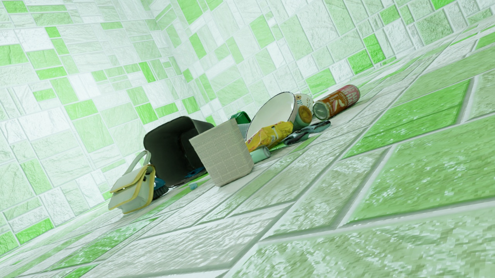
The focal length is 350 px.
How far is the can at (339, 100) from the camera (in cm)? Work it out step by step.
Edges: (313, 114), (359, 89)
Physical span ≈ 14.2 cm
Span in pixels = √((359 − 313)² + (114 − 89)²) = 52 px
Depth = focal length × physical span / span in pixels = 350 × 14.2 / 52 = 95.6 cm
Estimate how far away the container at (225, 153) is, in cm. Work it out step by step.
Edges: (211, 128), (236, 179)
Physical span ≈ 11.5 cm
Span in pixels = √((236 − 211)² + (179 − 128)²) = 57 px
Depth = focal length × physical span / span in pixels = 350 × 11.5 / 57 = 70.6 cm
